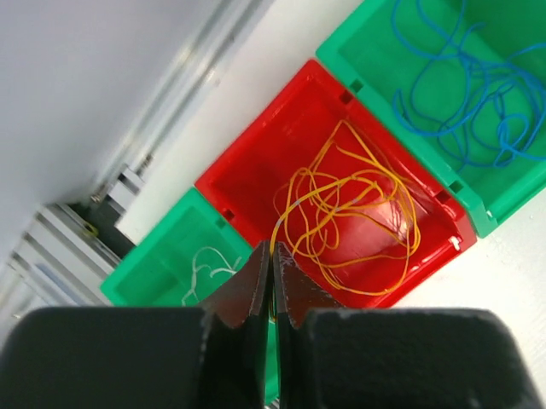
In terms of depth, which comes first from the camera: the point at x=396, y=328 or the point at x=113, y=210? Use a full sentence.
Weighing the point at x=396, y=328 against the point at x=113, y=210 for camera distance, the nearer is the point at x=396, y=328.
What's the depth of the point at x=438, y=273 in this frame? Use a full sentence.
The camera sees the point at x=438, y=273 at a depth of 0.297 metres.
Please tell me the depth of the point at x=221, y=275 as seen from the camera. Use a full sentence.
The camera is separated from the point at x=221, y=275 by 0.327 metres.
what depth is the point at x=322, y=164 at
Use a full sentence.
In camera coordinates, the point at x=322, y=164 has a depth of 0.297 metres.
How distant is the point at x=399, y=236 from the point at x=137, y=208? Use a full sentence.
The 3D distance between the point at x=137, y=208 and the point at x=399, y=236 comes to 0.258 metres.
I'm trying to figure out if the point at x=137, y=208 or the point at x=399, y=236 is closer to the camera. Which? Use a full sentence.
Comparing the point at x=137, y=208 with the point at x=399, y=236, the nearer to the camera is the point at x=399, y=236.
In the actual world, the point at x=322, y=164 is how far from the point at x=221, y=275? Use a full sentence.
Taking depth into account, the point at x=322, y=164 and the point at x=221, y=275 are 0.145 metres apart.
